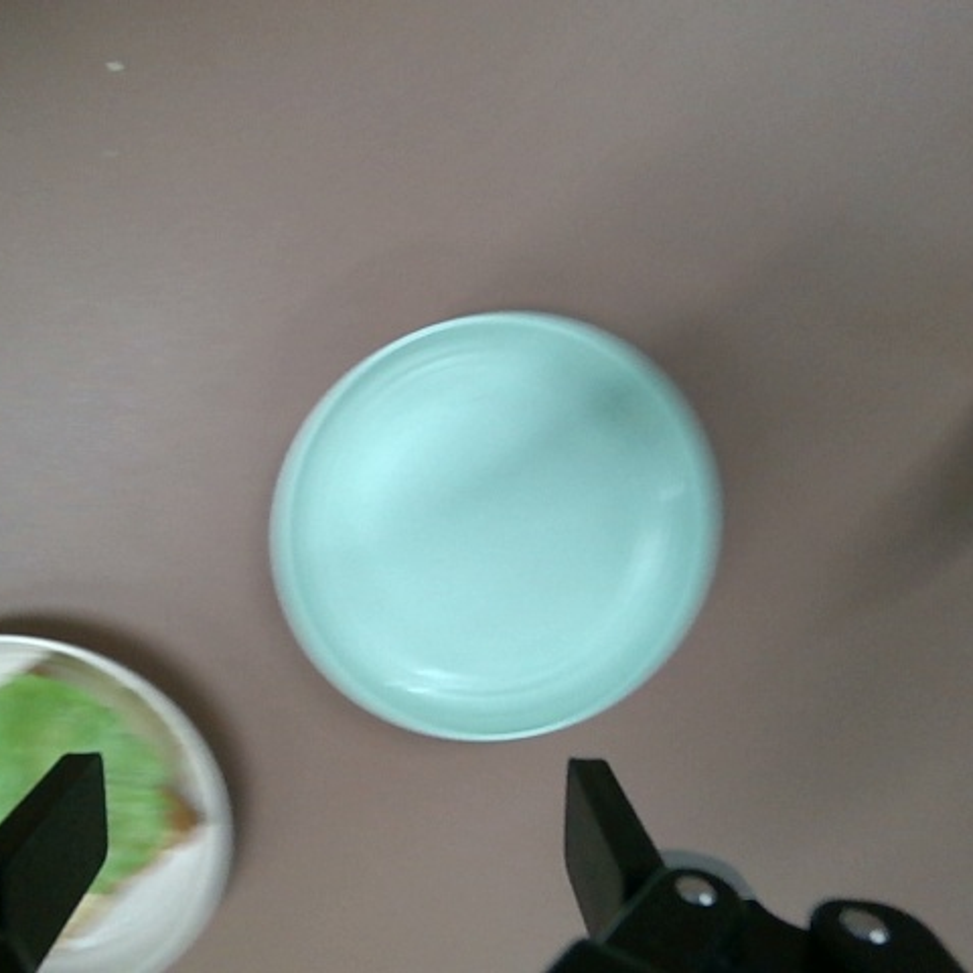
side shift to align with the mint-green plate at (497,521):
2.4 inches to the right
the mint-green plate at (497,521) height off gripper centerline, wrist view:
0.8 inches up
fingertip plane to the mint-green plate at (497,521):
8.5 inches
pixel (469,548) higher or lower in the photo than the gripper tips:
higher
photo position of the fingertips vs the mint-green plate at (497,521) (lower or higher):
lower
